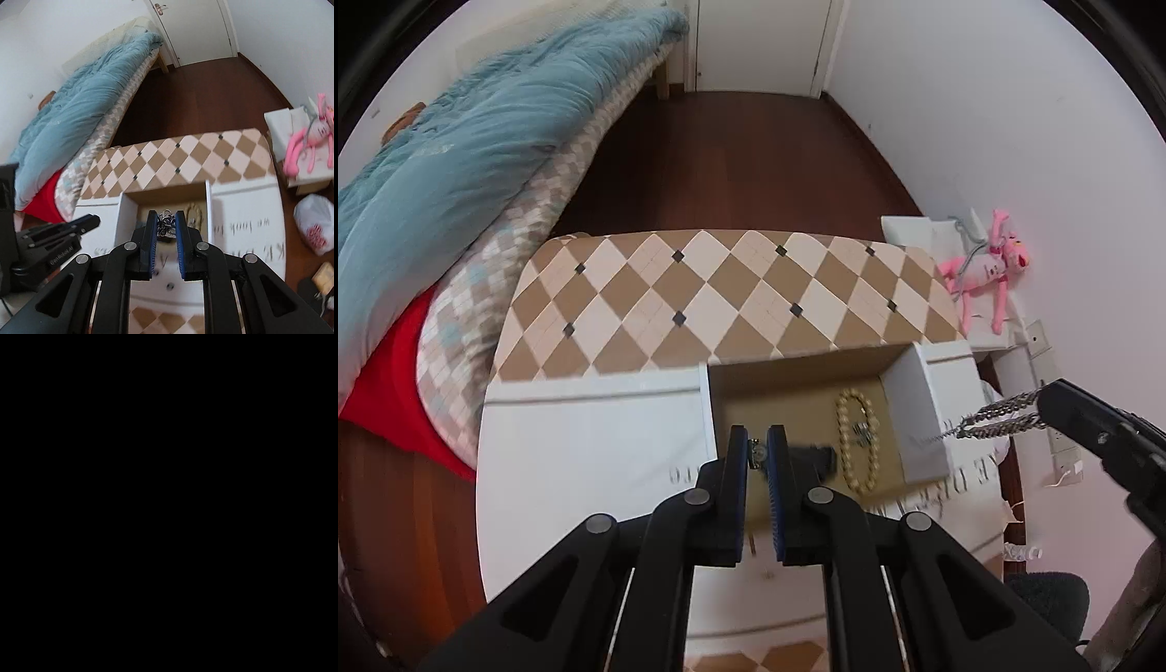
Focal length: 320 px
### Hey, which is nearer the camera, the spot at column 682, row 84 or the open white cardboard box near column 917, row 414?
The open white cardboard box near column 917, row 414.

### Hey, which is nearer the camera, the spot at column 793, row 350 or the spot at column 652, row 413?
The spot at column 652, row 413.

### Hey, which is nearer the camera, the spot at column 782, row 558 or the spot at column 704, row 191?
The spot at column 782, row 558.

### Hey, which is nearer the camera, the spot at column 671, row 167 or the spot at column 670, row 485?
The spot at column 670, row 485.

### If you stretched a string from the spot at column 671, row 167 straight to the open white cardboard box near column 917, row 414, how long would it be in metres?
Approx. 1.303 m.

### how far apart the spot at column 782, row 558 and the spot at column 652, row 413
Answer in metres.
Approx. 0.228 m.

